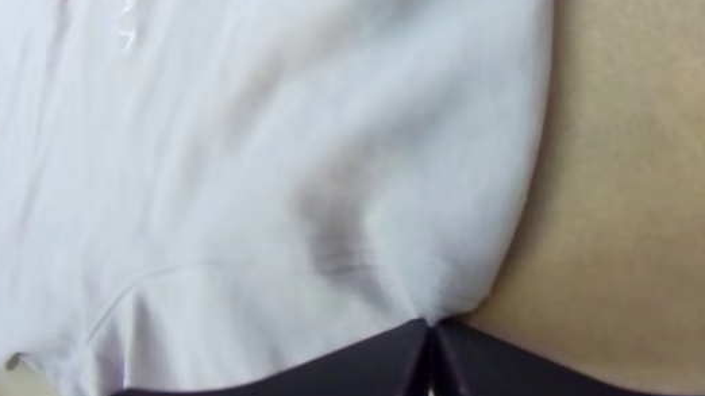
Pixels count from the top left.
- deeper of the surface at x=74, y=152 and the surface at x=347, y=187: The surface at x=74, y=152.
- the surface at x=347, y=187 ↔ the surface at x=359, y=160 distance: 0.008 meters.
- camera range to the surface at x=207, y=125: 0.140 meters.
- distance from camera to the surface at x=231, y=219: 0.136 meters.
